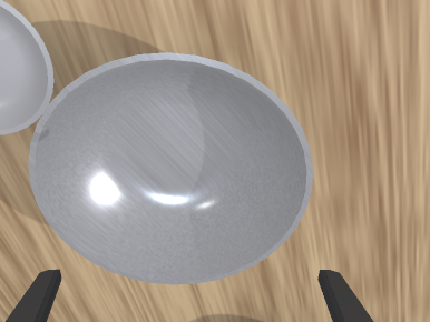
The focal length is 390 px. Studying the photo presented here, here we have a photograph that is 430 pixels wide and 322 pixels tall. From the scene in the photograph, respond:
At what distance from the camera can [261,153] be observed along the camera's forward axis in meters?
0.219

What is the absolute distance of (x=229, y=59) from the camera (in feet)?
0.663

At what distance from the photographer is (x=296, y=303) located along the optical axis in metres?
0.310

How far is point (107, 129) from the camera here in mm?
216

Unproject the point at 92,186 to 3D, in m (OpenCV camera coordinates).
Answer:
(-0.071, 0.014, 0.225)

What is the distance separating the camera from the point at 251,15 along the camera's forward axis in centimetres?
19.0

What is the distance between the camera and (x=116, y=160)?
0.230m

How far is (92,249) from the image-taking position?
222 millimetres

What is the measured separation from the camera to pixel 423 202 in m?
0.258

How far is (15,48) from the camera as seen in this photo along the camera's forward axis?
19.1 cm

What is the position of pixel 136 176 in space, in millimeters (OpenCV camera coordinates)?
(-48, 9, 237)

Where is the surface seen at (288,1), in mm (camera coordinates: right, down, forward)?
(36, -78, 187)
